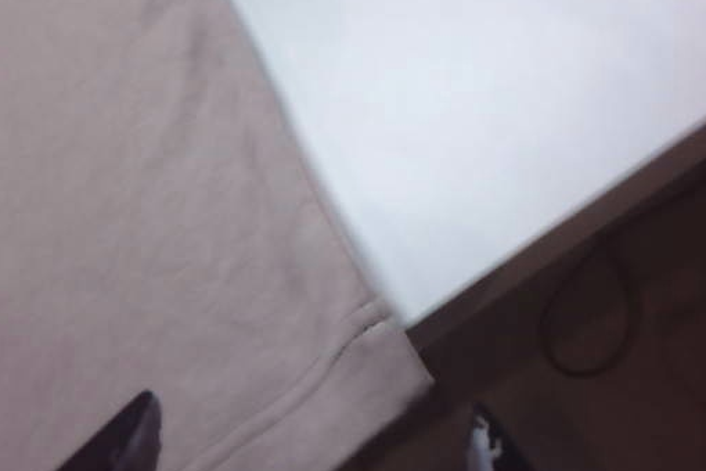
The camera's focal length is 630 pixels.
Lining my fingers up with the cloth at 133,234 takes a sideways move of 7.5 cm to the left.
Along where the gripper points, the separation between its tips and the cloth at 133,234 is 10.9 cm.
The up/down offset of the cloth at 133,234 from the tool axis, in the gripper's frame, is 5.1 cm down.
